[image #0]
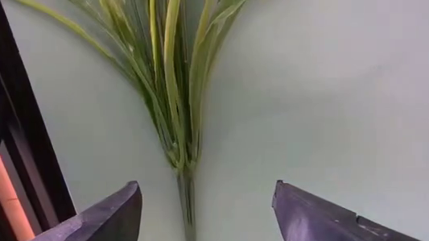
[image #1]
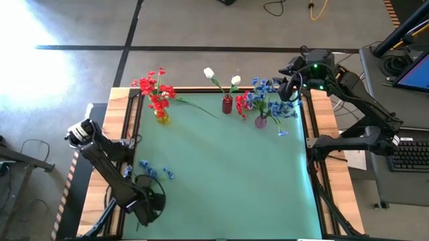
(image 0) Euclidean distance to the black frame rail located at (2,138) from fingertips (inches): 4.6
